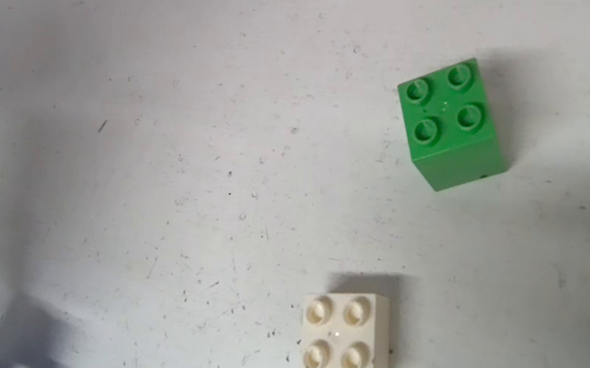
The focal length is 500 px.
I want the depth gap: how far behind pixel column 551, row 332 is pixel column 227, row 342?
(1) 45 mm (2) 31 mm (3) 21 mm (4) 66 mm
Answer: 4
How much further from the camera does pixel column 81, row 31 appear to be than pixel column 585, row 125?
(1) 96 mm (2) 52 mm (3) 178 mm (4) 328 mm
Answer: 3
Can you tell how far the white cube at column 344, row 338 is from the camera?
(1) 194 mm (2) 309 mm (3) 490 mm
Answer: 1
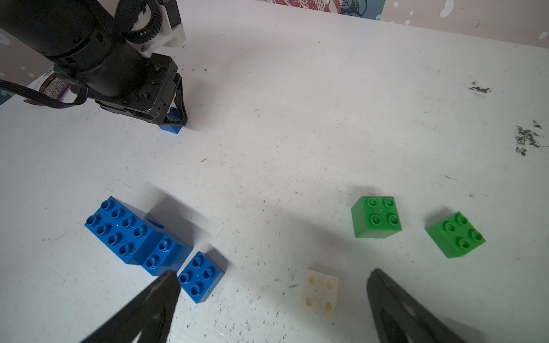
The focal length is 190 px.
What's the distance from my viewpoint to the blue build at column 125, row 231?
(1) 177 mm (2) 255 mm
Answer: 1
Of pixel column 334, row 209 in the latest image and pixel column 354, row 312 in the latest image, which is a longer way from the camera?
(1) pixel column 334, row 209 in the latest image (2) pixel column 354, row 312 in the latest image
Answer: 1
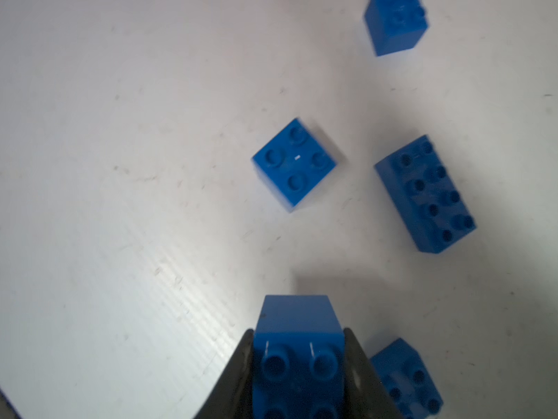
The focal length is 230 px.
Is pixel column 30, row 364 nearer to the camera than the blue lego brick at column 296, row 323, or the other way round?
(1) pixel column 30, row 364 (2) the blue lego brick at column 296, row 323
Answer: 2
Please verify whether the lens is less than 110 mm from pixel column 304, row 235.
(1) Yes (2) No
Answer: 2
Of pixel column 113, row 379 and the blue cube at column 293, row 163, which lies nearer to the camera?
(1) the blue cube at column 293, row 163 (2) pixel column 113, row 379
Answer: 1
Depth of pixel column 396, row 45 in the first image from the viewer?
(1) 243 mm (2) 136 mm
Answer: 1
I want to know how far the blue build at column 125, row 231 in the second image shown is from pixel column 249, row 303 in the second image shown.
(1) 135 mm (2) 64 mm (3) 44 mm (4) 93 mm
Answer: 1
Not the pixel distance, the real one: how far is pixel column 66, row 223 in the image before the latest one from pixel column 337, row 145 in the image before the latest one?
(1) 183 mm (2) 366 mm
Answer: 2
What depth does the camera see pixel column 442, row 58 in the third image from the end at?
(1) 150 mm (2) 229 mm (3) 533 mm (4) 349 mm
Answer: 2
